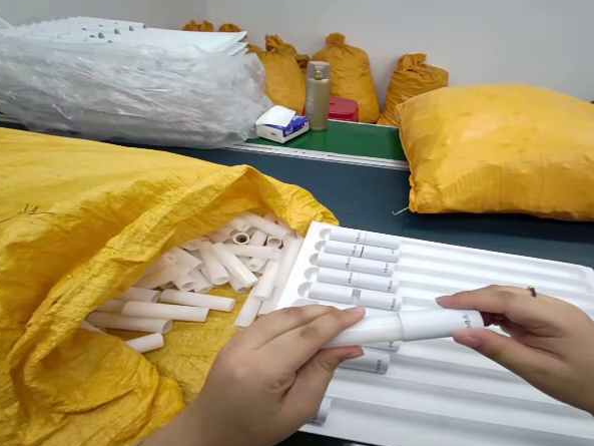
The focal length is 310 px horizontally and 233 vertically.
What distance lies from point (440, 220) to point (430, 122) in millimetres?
271

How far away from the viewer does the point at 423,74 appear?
1.903 meters

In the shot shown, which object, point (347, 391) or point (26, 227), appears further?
point (26, 227)

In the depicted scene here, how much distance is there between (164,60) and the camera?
2.056ft

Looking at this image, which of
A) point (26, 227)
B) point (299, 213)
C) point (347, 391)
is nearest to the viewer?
point (347, 391)

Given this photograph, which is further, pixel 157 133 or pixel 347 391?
pixel 157 133

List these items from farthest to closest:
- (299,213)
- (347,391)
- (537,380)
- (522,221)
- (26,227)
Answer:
(522,221) > (299,213) > (26,227) > (347,391) > (537,380)

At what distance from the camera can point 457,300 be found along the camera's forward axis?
0.641ft

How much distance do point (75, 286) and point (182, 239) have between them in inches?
5.61

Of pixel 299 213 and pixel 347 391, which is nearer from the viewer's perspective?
pixel 347 391

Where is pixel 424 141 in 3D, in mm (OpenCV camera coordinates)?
(257, -219, 598)

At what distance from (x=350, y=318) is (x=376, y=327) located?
0.062 feet

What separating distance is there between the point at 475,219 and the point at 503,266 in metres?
0.226

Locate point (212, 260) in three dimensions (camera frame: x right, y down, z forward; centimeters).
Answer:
(-11.3, 6.9, 46.6)

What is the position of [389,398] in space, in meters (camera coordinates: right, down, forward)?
(0.092, 0.229, 0.302)

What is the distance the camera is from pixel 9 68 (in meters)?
0.647

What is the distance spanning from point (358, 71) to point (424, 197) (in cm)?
181.8

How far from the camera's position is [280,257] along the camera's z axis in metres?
0.457

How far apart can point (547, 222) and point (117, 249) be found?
740 mm

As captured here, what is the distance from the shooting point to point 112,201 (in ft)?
1.442

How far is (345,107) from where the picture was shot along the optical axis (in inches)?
61.56

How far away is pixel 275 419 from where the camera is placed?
0.175 m

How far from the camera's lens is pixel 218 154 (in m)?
0.823
